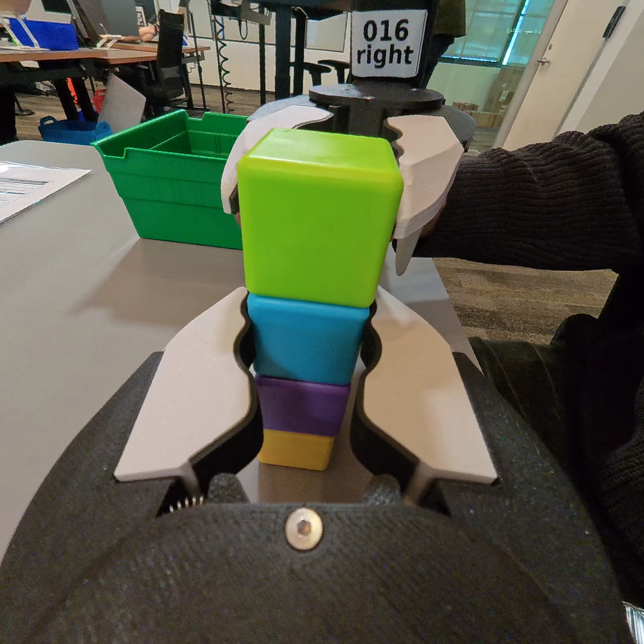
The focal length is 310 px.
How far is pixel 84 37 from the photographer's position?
3.066 meters

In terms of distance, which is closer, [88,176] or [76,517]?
[76,517]

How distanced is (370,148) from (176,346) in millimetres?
83

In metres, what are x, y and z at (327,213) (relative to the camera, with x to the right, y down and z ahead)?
(0.001, -0.029, 0.081)

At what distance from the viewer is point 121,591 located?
0.139 ft

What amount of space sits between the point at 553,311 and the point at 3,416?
1.910 m

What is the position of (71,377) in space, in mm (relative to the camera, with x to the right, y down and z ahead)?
(-180, 39, 212)

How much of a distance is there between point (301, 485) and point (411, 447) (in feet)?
0.438

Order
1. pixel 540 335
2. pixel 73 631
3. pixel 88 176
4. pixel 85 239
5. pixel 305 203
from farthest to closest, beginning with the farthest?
pixel 540 335
pixel 88 176
pixel 85 239
pixel 305 203
pixel 73 631

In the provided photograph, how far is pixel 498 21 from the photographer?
13.561 feet

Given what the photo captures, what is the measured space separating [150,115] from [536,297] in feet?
12.068

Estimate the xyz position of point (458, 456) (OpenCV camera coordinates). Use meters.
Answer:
(0.028, 0.028, 0.067)

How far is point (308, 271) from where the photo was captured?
9.4 cm

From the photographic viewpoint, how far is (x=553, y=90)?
268.0 centimetres

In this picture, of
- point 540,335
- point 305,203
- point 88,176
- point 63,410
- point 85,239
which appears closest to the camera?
point 305,203

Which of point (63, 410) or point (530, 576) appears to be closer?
point (530, 576)

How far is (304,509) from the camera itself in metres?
0.052

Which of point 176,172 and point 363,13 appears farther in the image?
point 176,172

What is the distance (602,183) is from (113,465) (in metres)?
0.369

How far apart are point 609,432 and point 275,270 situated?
0.294 meters

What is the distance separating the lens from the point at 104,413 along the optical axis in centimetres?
7.2

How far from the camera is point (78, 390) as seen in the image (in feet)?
0.673

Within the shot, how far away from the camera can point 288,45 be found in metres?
1.364
